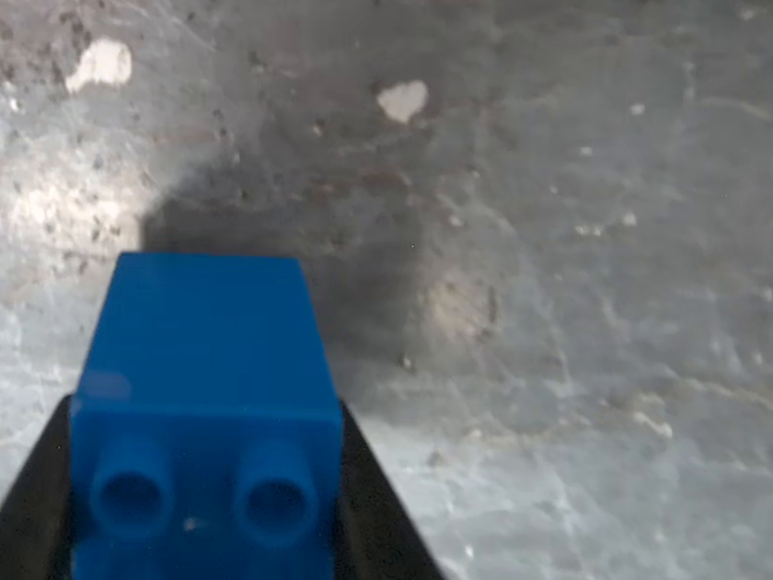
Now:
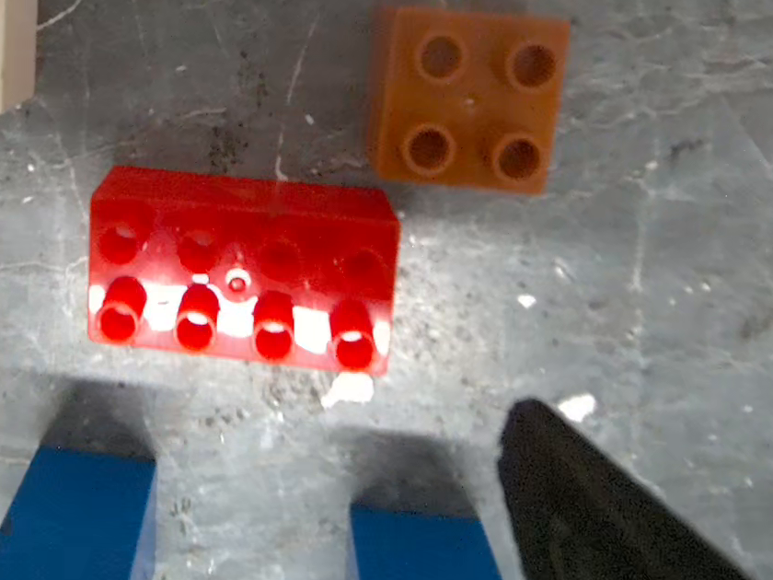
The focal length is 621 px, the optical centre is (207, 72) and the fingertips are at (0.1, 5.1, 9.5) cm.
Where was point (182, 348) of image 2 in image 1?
out of view
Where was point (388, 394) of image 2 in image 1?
[152, 74]
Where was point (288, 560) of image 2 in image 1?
[25, 307]
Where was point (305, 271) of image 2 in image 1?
out of view
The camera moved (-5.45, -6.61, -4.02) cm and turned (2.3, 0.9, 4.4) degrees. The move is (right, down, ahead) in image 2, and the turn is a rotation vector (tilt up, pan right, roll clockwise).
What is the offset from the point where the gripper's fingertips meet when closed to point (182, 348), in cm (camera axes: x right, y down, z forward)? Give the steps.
Same point in image 1: out of view, so can't triangulate
Depth by eye ≈ 12.9 cm
Right of the camera ≈ -0.5 cm
Down from the camera ≈ 5.3 cm
Offset = (right, down, depth) − fingertips = (-0.5, 5.3, 12.9) − (0.1, 5.1, 9.5) = (-0.6, 0.2, 3.4) cm
Is that point where the fingertips would close? no
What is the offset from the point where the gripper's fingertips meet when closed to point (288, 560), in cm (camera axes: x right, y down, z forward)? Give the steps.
Same point in image 1: (25, 307)
Lens distortion: small
With the camera's turn undone = (25, 307) rotated by (-2.3, -0.9, -4.4) degrees = (31, 351)
Shift in x = 31 − 288 = -257 px
Pixels from centre = 31 − 207 = -176 px
Depth = (focal length × move right − pixels from centre × move ahead) / shift = (621 × (-5.45) − (-176) × (-4.02)) / (-257) = (-3384.45 − 707.52) / (-257) = -4091.97 / (-257) = 15.9 cm
Right of the camera ≈ 2.1 cm
Down from the camera ≈ 11.7 cm
Offset = (right, down, depth) − fingertips = (2.1, 11.7, 15.9) − (0.1, 5.1, 9.5) = (2.0, 6.6, 6.4) cm
Is that point where the fingertips would close? no
